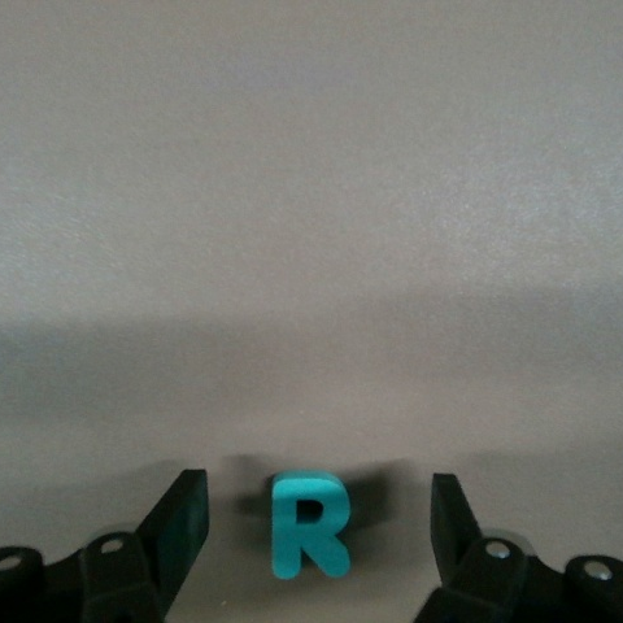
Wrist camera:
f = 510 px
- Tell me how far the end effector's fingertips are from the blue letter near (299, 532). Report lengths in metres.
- 0.011 metres
